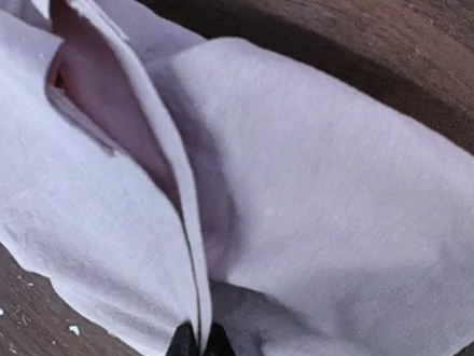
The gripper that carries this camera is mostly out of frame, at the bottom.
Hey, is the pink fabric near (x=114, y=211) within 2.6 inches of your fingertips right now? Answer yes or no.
Yes.

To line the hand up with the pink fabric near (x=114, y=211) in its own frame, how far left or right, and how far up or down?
Left by 0.9 inches and up by 1.3 inches.

